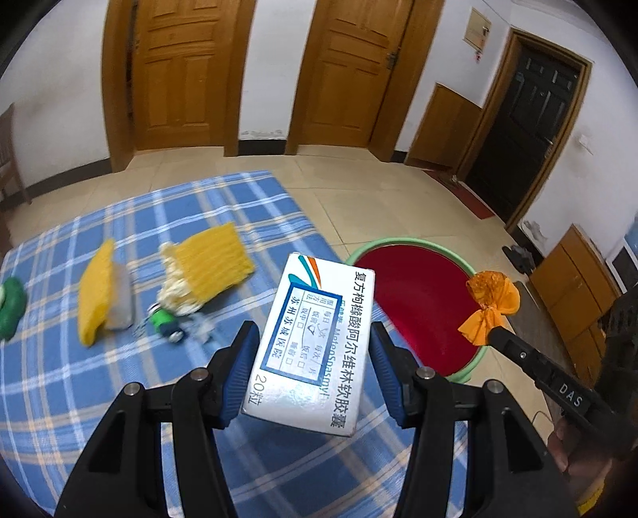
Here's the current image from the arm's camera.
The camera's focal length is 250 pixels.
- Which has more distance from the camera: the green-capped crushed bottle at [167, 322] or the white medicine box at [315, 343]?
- The green-capped crushed bottle.
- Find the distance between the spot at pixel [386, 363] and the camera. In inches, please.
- Approx. 3.5 in.
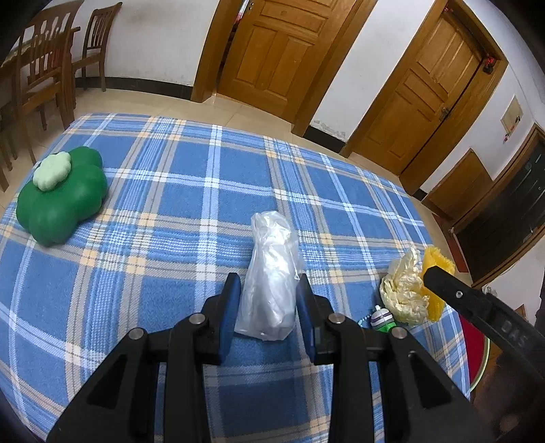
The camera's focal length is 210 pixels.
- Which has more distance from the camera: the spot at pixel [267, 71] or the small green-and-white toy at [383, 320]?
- The spot at pixel [267, 71].
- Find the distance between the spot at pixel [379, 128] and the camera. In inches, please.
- Approx. 63.9 in.
